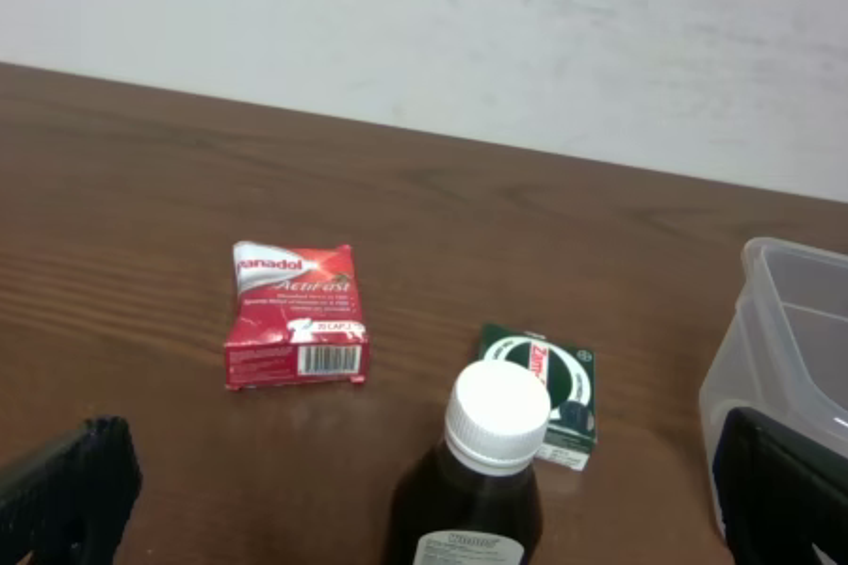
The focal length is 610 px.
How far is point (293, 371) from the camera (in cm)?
31.0
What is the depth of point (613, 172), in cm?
60.2
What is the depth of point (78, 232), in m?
0.40
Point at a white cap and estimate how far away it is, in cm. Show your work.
Pixel: (496, 417)
Edges: (481, 471), (512, 364)
Span in the image = sqrt((512 - 481)**2 + (471 - 364)**2) = 111 px
Actual span ~ 3.3 cm
Depth = focal length * actual span / span in the image = 610 * 3.3 / 111 = 18.1 cm
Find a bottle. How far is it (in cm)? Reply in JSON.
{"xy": [468, 501], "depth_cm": 18.5}
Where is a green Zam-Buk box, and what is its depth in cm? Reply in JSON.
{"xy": [560, 364], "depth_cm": 31.7}
